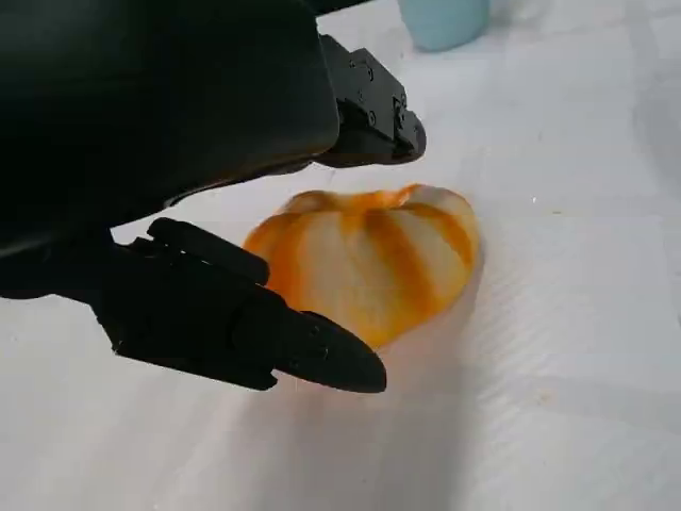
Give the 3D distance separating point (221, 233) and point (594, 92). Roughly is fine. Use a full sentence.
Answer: From point (221, 233) to point (594, 92) it is 24 centimetres.
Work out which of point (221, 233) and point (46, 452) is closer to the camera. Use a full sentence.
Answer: Between point (221, 233) and point (46, 452), the one that comes first in depth is point (46, 452).
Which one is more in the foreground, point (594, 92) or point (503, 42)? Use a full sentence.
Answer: From the camera's viewpoint, the closer of point (594, 92) and point (503, 42) is point (594, 92).
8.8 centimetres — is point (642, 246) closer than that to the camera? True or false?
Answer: False
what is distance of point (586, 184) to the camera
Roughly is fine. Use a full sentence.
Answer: In this image, the depth of point (586, 184) is roughly 19 centimetres.
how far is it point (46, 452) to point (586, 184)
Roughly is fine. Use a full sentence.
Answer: From point (46, 452) to point (586, 184) it is 29 centimetres.
